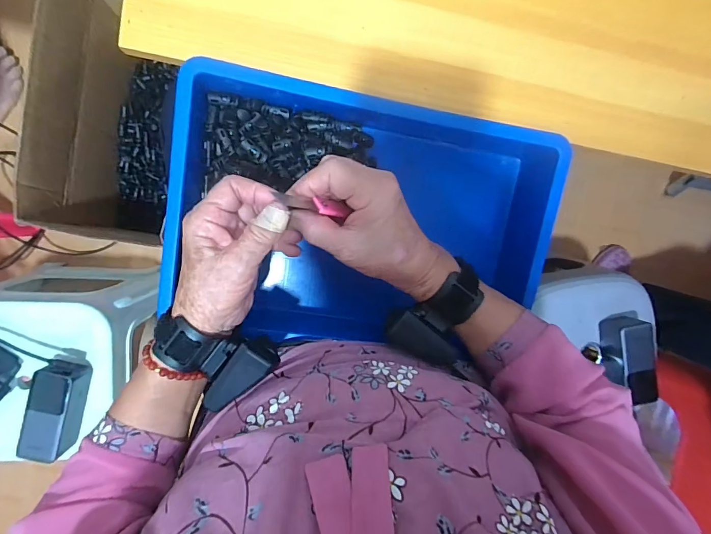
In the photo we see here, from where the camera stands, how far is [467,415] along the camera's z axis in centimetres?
28.7

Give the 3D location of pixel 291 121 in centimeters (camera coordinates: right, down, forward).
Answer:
(-6.4, -14.5, 37.1)

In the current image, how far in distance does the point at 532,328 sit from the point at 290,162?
278mm

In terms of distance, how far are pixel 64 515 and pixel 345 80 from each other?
1.389 ft

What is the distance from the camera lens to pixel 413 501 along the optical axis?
0.752ft

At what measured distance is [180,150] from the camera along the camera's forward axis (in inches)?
12.90

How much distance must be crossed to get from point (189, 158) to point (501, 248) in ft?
1.12

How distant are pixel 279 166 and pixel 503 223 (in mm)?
260

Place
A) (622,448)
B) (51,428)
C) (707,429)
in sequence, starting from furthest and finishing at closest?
(707,429) → (51,428) → (622,448)

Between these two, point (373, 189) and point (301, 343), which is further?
point (301, 343)

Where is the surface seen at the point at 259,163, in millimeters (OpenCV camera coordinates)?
(-94, -102, 367)

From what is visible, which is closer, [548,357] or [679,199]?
[548,357]

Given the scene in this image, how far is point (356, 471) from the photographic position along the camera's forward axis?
0.25 metres

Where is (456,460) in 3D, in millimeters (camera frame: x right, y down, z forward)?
(66, 127, 246)

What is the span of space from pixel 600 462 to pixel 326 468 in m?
0.19

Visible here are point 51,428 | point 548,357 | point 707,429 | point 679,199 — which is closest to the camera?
point 548,357

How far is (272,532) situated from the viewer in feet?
0.71

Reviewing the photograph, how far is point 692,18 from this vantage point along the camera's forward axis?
371 mm

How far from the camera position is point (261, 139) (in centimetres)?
36.4

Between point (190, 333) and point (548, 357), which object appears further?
point (548, 357)

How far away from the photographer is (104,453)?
0.29m

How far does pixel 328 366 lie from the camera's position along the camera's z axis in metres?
0.33

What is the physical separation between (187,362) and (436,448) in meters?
0.19
